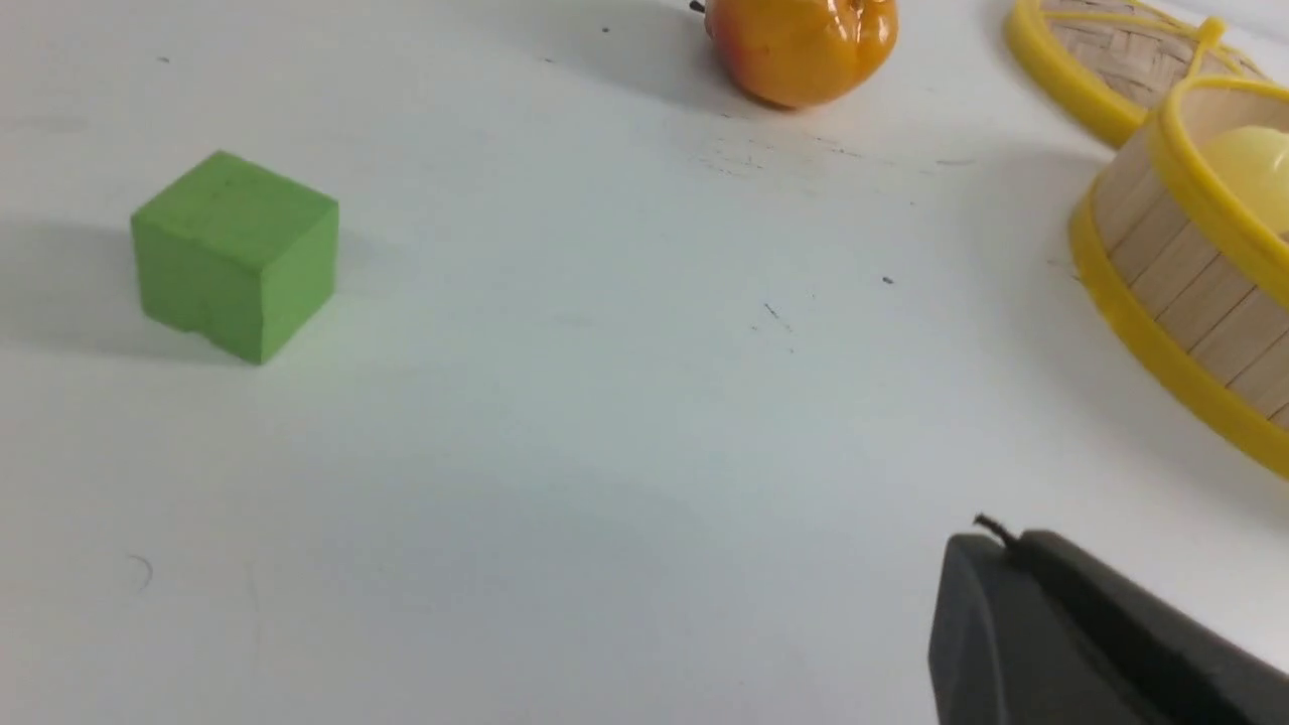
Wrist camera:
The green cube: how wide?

2.1 inches

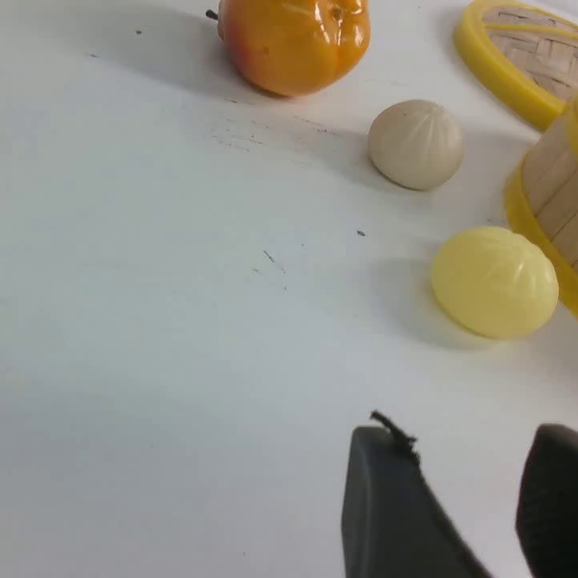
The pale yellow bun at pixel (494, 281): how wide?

2.1 inches

